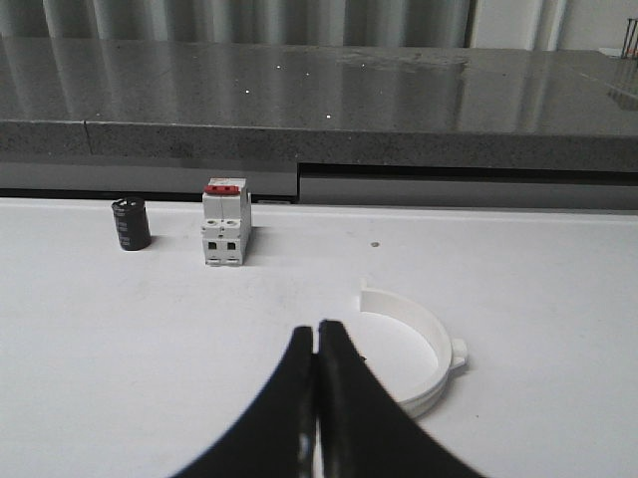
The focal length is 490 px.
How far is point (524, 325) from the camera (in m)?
0.399
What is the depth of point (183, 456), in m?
0.290
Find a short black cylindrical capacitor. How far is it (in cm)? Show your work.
Location: (130, 209)
Edges: (126, 197), (137, 249)
Apparent size = √((137 - 126)² + (249 - 197)²) = 53 px
Physical size ≈ 5.2 cm
Depth = focal length × physical size / apparent size = 490 × 5.2 / 53 = 48.1 cm
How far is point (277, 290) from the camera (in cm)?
43.6
